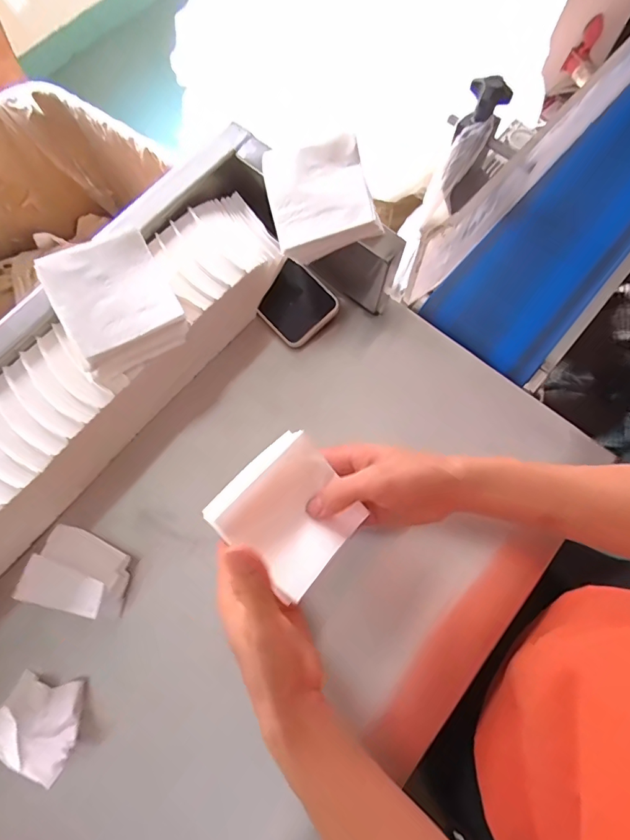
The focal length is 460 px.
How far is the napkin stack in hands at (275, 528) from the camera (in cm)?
35.1
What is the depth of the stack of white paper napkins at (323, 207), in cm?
43.3
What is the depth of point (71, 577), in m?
0.42
